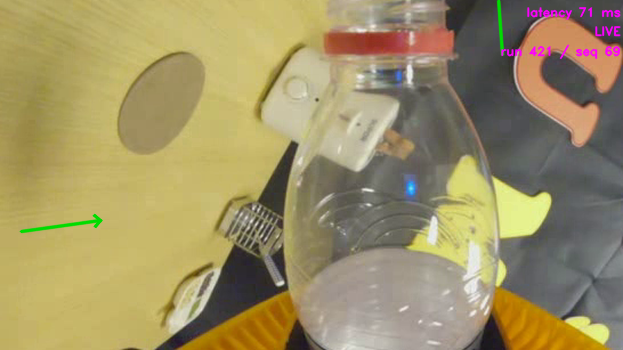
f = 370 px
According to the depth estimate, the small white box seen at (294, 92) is 18 in from the camera.
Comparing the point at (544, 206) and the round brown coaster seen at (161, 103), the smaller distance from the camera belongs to the round brown coaster seen at (161, 103).
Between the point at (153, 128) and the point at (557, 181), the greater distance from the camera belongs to the point at (557, 181).
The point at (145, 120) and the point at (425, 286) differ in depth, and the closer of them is the point at (425, 286).
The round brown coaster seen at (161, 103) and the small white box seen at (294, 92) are 7 in apart.
